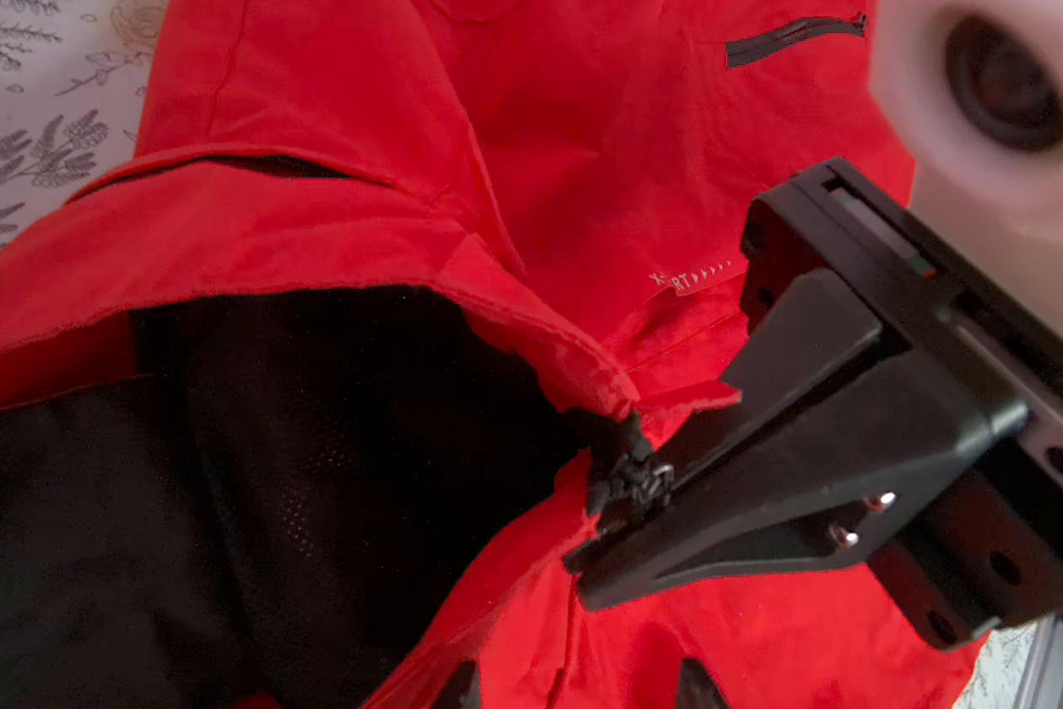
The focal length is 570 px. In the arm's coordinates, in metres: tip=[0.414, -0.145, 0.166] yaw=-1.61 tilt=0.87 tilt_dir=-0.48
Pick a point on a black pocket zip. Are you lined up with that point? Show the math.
Black pocket zip: at (745, 51)
Spot straight below the gripper: (427, 597)
Gap right in the picture ≈ 0.144 m
Gap up in the picture ≈ 0.260 m
Picture right, in the arm's axes = (cos(yaw), sin(yaw)) = (cos(-1.61), sin(-1.61)) = (-0.039, -0.999)
Picture up, in the arm's axes = (-sin(yaw), cos(yaw)) = (0.999, -0.039)
Move = gap right × picture right + gap up × picture up = 0.144 × (-0.039, -0.999) + 0.260 × (0.999, -0.039) = (0.254, -0.154) m
Target = tip + move = (0.414, -0.145) + (0.254, -0.154) = (0.668, -0.299) m
Distance to move = √(0.254² + (-0.154)²) = 0.297 m
Lined up (within 0.02 m)? 0.297 ≥ 0.02, so no
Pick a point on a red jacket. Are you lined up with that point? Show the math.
Red jacket: at (458, 12)
Spot straight below the gripper: (427, 597)
Gap right in the picture ≈ -0.008 m, after correcting for the viewing angle (in raw pixels, the point is right of the landing spot)
Gap up in the picture ≈ 0.241 m
Picture right, in the arm's axes = (cos(yaw), sin(yaw)) = (cos(-1.61), sin(-1.61)) = (-0.039, -0.999)
Picture up, in the arm's axes = (-sin(yaw), cos(yaw)) = (0.999, -0.039)
Move = gap right × picture right + gap up × picture up = -0.008 × (-0.039, -0.999) + 0.241 × (0.999, -0.039) = (0.241, -0.001) m
Target = tip + move = (0.414, -0.145) + (0.241, -0.001) = (0.655, -0.146) m
Distance to move = √(0.241² + (-0.001)²) = 0.241 m
Lined up (within 0.02 m)? 0.241 ≥ 0.02, so no
